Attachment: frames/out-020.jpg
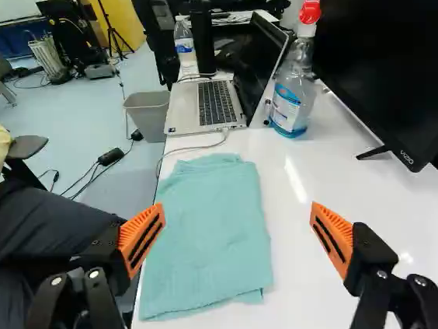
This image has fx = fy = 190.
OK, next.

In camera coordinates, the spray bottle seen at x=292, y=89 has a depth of 39.1 cm.
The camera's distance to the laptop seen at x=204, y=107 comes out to 57.2 cm.
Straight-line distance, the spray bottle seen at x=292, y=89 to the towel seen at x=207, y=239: 34.6 cm.
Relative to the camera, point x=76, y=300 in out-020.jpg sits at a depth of 10.9 cm.
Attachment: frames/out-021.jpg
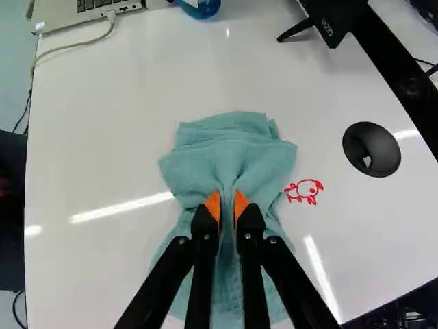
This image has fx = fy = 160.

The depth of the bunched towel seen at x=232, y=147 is 20.5 cm.
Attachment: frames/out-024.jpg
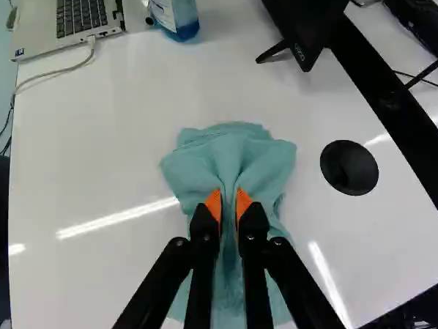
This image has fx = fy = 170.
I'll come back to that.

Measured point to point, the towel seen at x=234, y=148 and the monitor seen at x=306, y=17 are 21.4 cm apart.
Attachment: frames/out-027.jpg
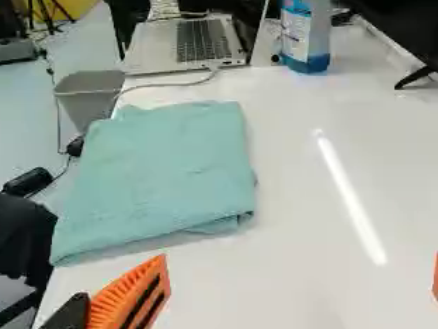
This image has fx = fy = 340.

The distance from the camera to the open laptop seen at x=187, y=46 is 72.8 cm.
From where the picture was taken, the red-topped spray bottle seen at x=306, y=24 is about 55.1 cm away.
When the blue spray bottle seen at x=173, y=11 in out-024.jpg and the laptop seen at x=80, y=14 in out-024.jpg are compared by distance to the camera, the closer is the blue spray bottle.
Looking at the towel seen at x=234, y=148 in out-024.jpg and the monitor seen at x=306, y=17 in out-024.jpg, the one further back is the monitor.
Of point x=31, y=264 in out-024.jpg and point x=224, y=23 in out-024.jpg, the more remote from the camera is point x=224, y=23 in out-024.jpg.
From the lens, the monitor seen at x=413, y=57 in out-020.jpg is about 28.3 cm away.
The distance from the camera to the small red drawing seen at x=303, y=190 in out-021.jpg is 22.2 cm.
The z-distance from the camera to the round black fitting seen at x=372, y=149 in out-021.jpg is 24.1 cm.
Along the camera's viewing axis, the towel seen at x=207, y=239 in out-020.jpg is 29.6 cm out.
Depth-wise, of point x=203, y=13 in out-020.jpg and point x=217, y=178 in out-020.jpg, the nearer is point x=217, y=178 in out-020.jpg.
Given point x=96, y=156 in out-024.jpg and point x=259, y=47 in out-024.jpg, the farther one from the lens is point x=259, y=47 in out-024.jpg.
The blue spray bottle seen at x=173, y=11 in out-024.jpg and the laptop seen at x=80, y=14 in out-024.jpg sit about 23.2 cm from each other.
